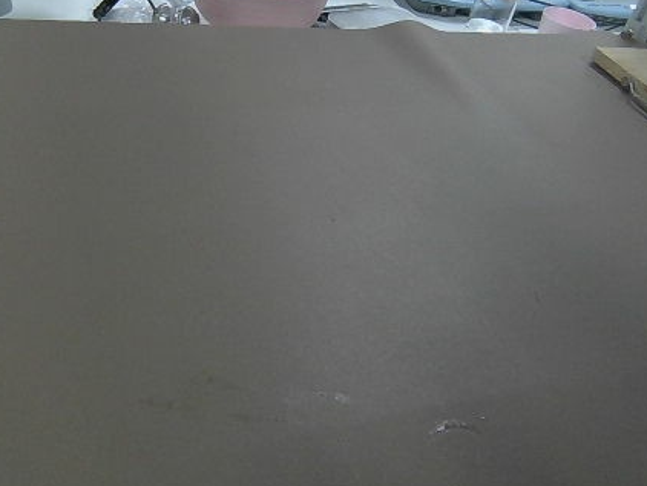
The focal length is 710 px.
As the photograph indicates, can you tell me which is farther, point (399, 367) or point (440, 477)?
point (399, 367)

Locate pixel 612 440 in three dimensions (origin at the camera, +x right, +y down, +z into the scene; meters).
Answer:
(0.159, 0.109, 0.404)

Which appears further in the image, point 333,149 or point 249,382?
point 333,149

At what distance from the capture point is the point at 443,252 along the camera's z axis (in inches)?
19.85

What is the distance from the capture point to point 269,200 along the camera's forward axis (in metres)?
0.509

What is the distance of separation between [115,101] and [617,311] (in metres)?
0.408

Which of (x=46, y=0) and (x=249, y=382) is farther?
(x=46, y=0)

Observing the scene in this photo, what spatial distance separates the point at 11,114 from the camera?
52.7 centimetres

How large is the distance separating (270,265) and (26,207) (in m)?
0.162

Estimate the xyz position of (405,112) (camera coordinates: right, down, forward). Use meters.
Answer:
(0.075, -0.119, 0.650)

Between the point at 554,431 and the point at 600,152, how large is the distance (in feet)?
1.136

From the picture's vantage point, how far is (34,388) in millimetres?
355

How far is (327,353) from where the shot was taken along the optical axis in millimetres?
411

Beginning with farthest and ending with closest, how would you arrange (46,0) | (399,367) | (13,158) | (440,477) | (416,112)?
(46,0), (416,112), (13,158), (399,367), (440,477)

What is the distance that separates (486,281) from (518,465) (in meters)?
0.141

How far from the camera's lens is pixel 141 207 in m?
0.476

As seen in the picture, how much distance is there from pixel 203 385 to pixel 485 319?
7.34 inches

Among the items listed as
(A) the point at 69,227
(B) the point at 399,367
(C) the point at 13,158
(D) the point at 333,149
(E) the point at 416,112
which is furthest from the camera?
(E) the point at 416,112

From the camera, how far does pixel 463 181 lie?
0.580m

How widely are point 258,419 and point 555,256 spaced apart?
0.268 m

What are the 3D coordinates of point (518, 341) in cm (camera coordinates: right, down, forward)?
(12.1, 6.1, 45.0)

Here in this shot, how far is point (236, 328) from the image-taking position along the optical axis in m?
0.411

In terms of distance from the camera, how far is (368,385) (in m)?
0.399
